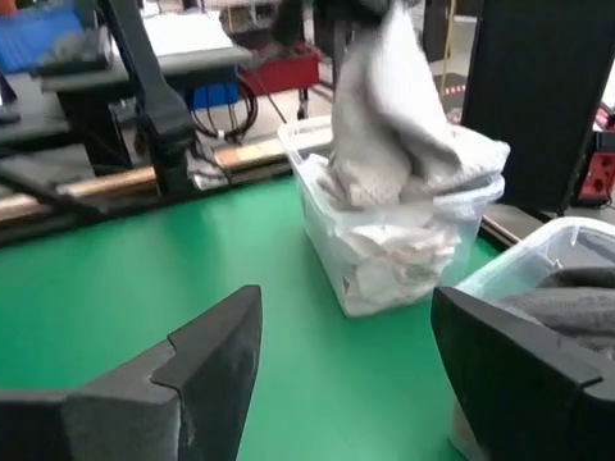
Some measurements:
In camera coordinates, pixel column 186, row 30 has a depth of 1.23 meters.
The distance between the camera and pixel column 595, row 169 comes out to 2.05 meters.
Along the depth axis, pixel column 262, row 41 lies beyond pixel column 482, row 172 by 2.91 meters.
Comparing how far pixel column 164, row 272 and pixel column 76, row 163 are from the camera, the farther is pixel column 76, row 163.
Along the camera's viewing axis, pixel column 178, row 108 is 0.65 meters out.
